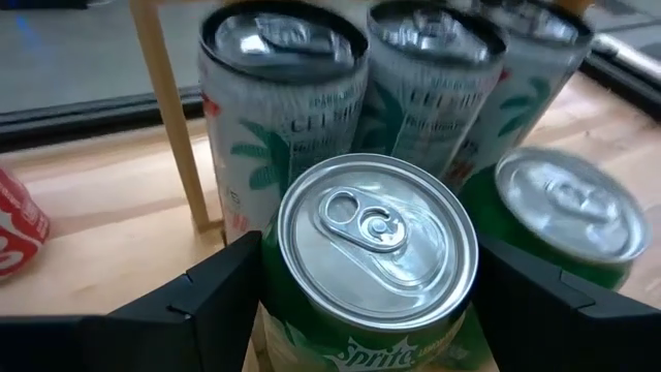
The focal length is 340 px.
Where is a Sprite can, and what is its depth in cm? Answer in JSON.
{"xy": [377, 257], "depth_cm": 8.2}
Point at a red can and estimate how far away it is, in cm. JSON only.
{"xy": [19, 233], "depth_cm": 18.9}
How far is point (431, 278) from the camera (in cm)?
8.1
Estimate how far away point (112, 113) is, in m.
0.286
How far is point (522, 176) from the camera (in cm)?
12.6
